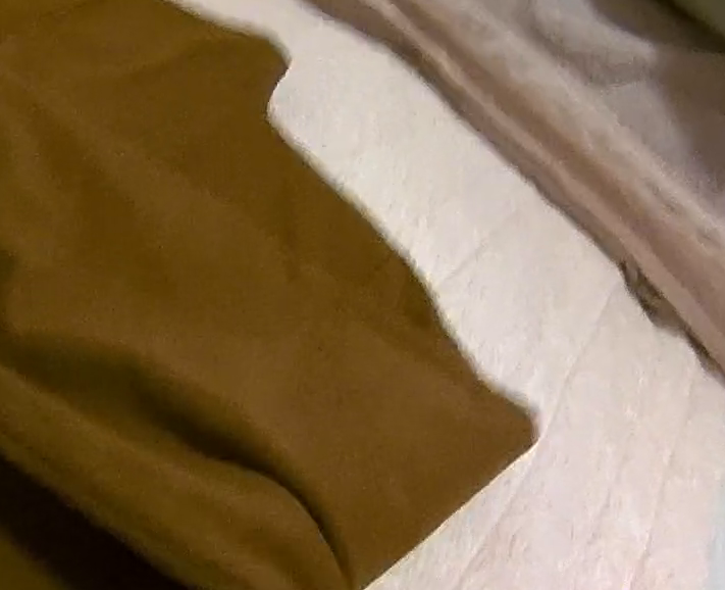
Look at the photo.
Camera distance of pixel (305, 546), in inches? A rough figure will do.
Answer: The camera is 6 in from pixel (305, 546).
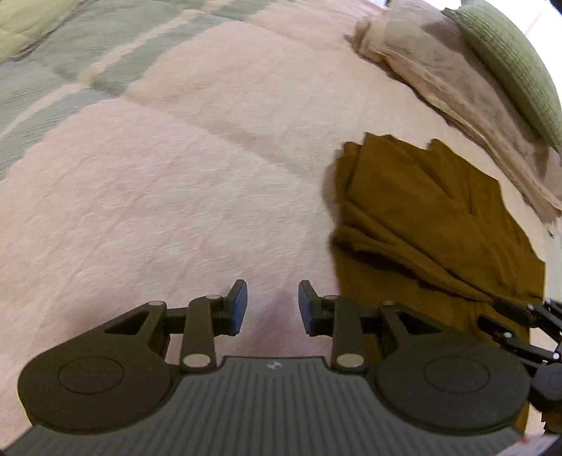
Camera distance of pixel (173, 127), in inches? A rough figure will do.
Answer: The camera is 9 in from pixel (173, 127).
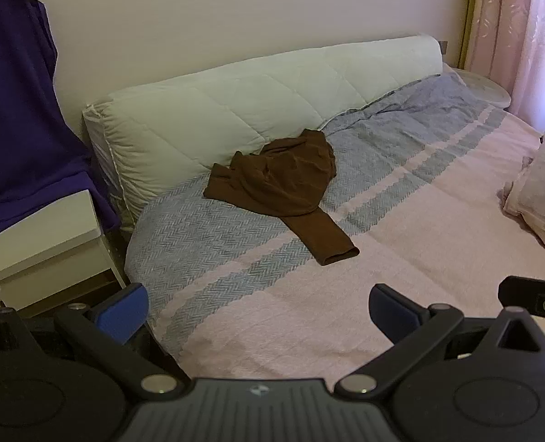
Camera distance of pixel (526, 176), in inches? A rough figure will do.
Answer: The camera is 31 in from pixel (526, 176).
